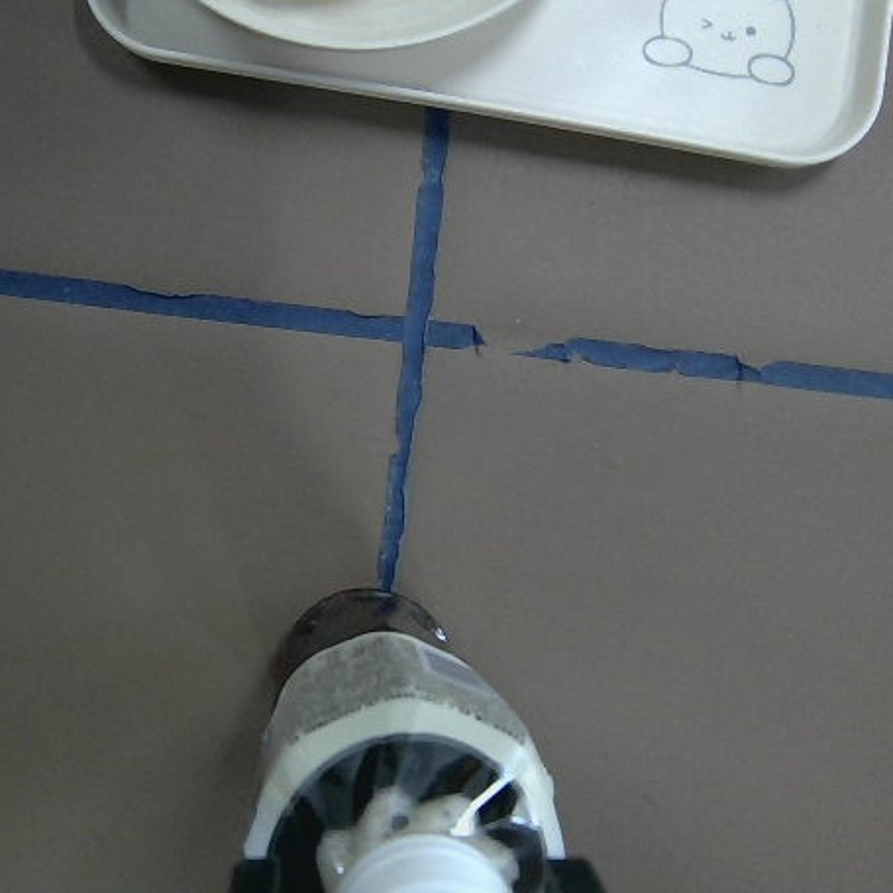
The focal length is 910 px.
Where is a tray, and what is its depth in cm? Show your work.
Location: (799, 110)
Endpoints: (148, 58), (886, 58)
Apparent span = 886 - 148 = 738 px
True span ≈ 28.6 cm
Depth = focal length × true span / apparent span = 910 × 28.6 / 738 = 35.3 cm
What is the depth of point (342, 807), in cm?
16.6
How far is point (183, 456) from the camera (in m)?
0.346
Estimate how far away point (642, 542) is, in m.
0.346
